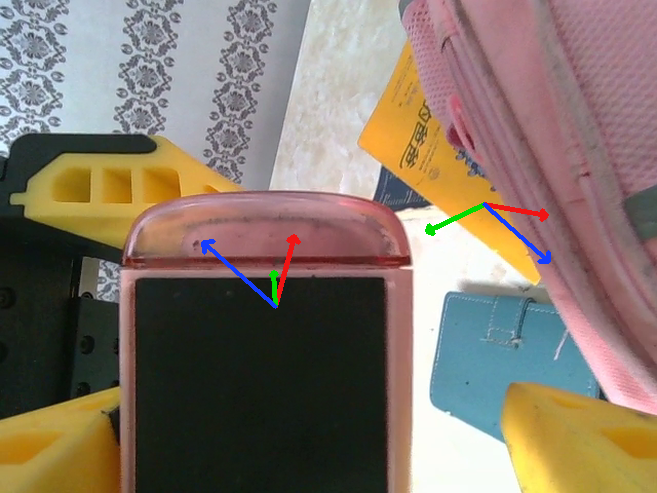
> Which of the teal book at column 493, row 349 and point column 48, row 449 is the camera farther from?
the teal book at column 493, row 349
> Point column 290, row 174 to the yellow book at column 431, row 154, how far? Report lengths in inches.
approximately 13.4 inches
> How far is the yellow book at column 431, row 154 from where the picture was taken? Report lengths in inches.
approximately 10.9 inches
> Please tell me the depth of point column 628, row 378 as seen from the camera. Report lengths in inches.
approximately 4.0 inches
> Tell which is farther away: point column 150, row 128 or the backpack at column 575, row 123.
point column 150, row 128
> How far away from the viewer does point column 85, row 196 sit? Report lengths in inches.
approximately 4.7 inches
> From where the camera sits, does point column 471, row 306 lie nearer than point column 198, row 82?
yes
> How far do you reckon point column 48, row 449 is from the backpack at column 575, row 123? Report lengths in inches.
approximately 4.9 inches
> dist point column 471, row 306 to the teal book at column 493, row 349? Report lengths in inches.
approximately 1.2 inches
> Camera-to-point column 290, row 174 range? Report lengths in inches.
approximately 23.2 inches
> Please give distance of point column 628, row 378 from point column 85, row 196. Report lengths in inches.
approximately 6.2 inches
